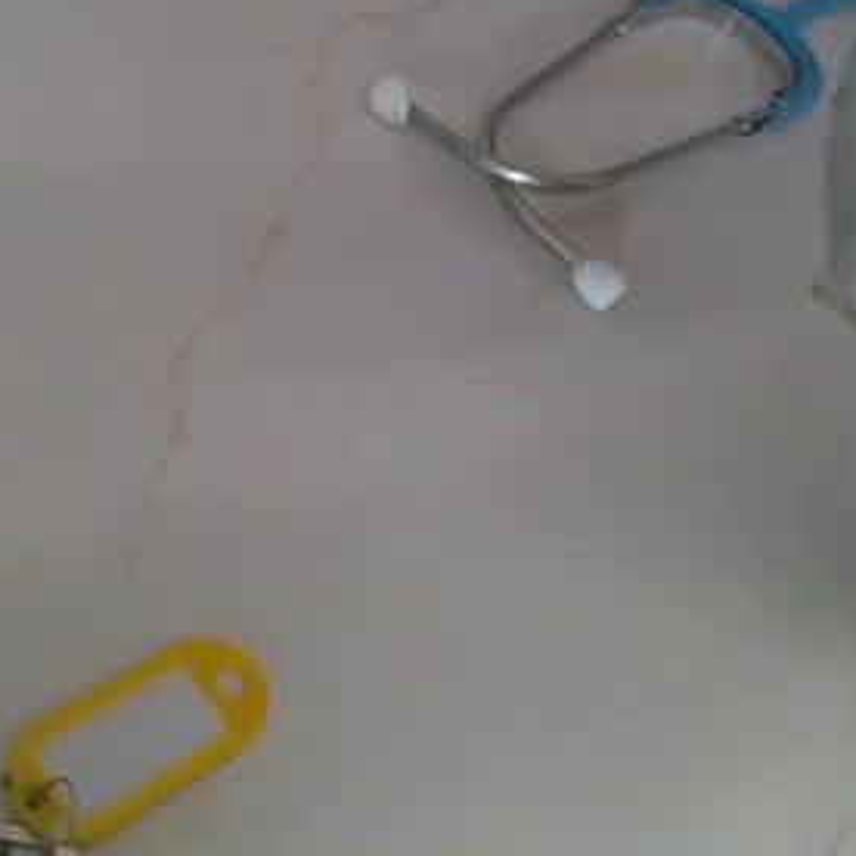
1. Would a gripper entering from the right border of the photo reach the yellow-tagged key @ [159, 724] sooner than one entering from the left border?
No.
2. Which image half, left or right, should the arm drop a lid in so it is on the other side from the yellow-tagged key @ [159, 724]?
Right.
